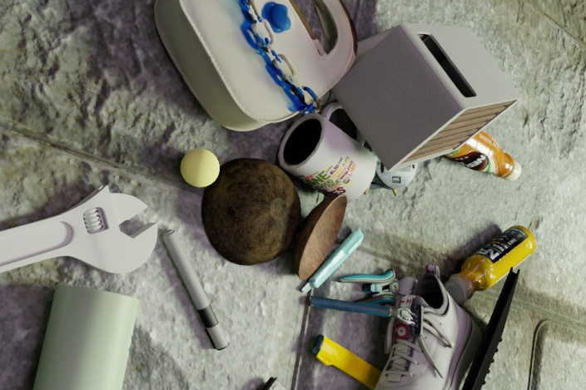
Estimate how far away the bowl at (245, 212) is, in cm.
83.8
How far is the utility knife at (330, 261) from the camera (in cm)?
93.7
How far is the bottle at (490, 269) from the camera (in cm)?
112.4
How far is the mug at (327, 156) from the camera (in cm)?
89.4
